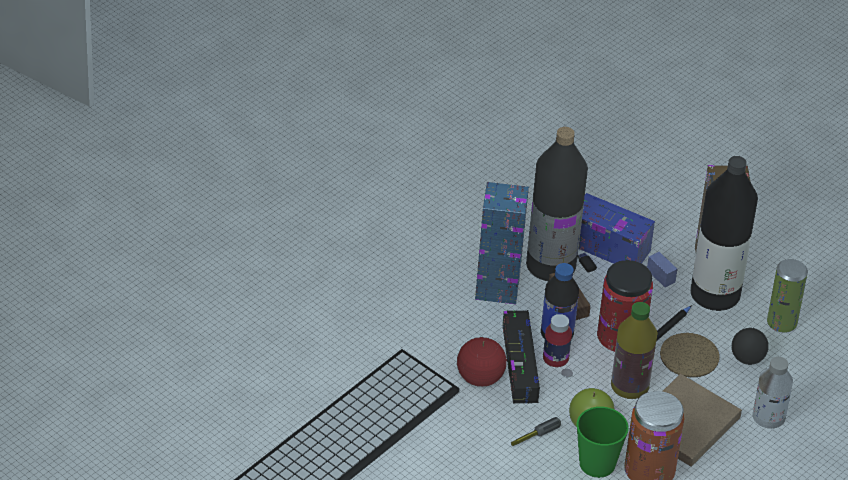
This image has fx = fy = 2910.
Distance between the block located at column 662, row 269 and the bottle located at column 557, row 341 please
Report lengths in feet. Round it. Leave out the unit.
1

Estimate, in the real 3D scene, the distance from the spot at column 608, row 437 to the spot at column 783, row 379. Report lengths in feet. Round it. Leave out the unit.
1

Estimate how far from the lens the bottle located at column 557, row 341 is. Report lengths in feet. Round it. Leave out the unit.
16

Say the depth of the box located at column 520, row 357. Report lengths in feet. Round it. Leave out the unit.
16

Find the depth of the block located at column 662, row 269. Report lengths in feet. Round it. Leave out the unit.
17

What's the camera's distance to the spot at column 710, row 254 in feet? Round it. Leave out the unit.
16

Tell me the distance from the viewpoint to the spot at column 804, row 103. Report lengths in feet. Round it. Leave out the unit.
18

I'd like the distance from the camera to the spot at column 420, row 218. Report lengths in feet. Round it. Leave out the unit.
17

